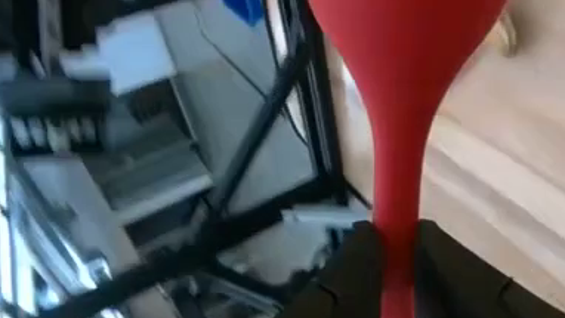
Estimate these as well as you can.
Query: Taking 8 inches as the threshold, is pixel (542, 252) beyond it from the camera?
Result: yes
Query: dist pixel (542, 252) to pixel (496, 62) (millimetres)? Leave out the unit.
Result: 162
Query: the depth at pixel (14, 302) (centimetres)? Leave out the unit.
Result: 416.6
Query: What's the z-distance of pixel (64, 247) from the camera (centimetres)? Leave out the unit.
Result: 462.8
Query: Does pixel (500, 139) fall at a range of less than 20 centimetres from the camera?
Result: no
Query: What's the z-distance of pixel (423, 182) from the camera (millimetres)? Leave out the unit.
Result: 498
